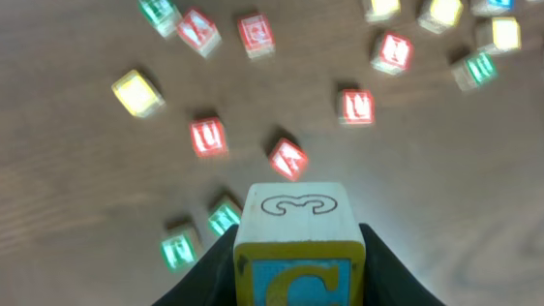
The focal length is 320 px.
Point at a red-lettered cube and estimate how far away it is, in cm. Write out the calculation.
Position in the image: (256, 30)
Endpoints: (251, 15), (262, 55)
Size in pixels = √((262 − 251)² + (55 − 15)²) = 41 px
Actual size ≈ 4.3 cm
Distance from the camera = focal length × actual size ÷ size in pixels = 320 × 4.3 ÷ 41 = 33.6 cm
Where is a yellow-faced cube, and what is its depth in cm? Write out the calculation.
Position in the image: (137, 94)
Endpoints: (124, 105), (151, 84)
Size in pixels = √((151 − 124)² + (105 − 84)²) = 34 px
Actual size ≈ 3.3 cm
Distance from the camera = focal length × actual size ÷ size in pixels = 320 × 3.3 ÷ 34 = 31.1 cm
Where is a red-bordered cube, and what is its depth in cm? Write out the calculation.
Position in the image: (287, 157)
Endpoints: (274, 150), (304, 170)
Size in pixels = √((304 − 274)² + (170 − 150)²) = 36 px
Actual size ≈ 3.7 cm
Distance from the camera = focal length × actual size ÷ size in pixels = 320 × 3.7 ÷ 36 = 32.9 cm
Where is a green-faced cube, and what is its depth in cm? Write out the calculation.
Position in the image: (159, 10)
Endpoints: (149, 21), (172, 3)
Size in pixels = √((172 − 149)² + (21 − 3)²) = 29 px
Actual size ≈ 2.9 cm
Distance from the camera = focal length × actual size ÷ size in pixels = 320 × 2.9 ÷ 29 = 32.0 cm
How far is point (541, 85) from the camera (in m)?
0.394
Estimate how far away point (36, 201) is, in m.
0.327
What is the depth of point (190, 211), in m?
0.344
